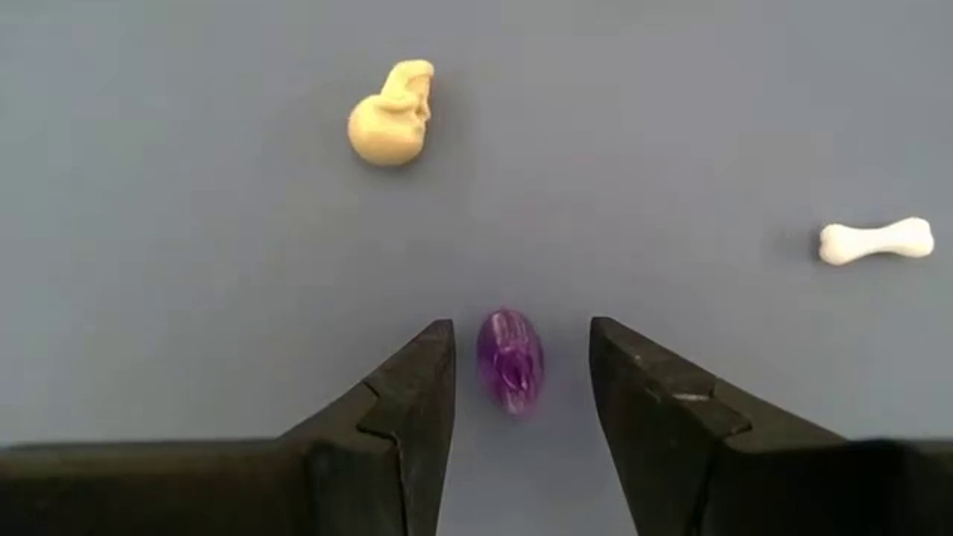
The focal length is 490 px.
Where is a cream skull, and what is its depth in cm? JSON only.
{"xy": [390, 115], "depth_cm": 10.0}
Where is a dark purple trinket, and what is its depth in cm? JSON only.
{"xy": [508, 359], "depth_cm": 10.6}
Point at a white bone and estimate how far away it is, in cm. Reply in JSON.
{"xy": [874, 240], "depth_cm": 11.2}
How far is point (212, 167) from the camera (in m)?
0.11
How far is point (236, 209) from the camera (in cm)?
10.8
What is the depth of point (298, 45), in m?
0.11
